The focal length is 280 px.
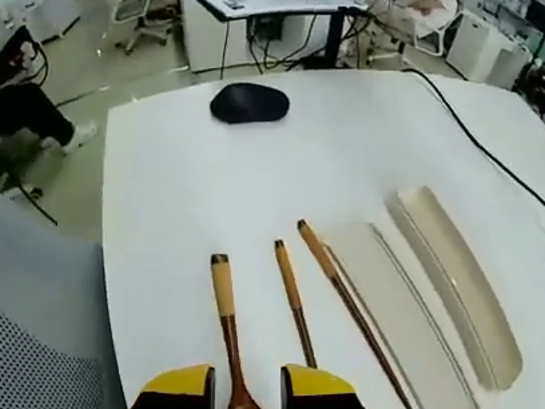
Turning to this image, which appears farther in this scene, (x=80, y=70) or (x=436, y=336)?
(x=80, y=70)

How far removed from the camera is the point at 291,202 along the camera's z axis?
0.922 ft

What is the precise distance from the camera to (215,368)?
18.5 cm

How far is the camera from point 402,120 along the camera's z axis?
0.390 m

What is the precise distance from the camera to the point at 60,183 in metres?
1.215

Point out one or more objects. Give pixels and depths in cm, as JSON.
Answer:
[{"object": "smooth matt white table", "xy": [202, 183], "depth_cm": 28.7}]

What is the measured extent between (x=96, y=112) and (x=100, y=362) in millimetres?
1889

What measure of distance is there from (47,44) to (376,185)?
4943mm

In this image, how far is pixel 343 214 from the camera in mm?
277

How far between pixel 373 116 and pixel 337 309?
0.940 feet

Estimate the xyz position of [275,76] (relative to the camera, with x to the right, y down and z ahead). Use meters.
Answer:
(0.010, -0.208, 0.427)

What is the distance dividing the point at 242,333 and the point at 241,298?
2.9 centimetres

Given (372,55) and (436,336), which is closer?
(436,336)

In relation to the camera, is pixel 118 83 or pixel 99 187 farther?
pixel 118 83

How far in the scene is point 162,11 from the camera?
2249mm

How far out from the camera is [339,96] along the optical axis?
40.6 centimetres

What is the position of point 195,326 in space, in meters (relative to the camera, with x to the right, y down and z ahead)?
(-0.060, 0.097, 0.203)

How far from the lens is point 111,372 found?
18.8 cm
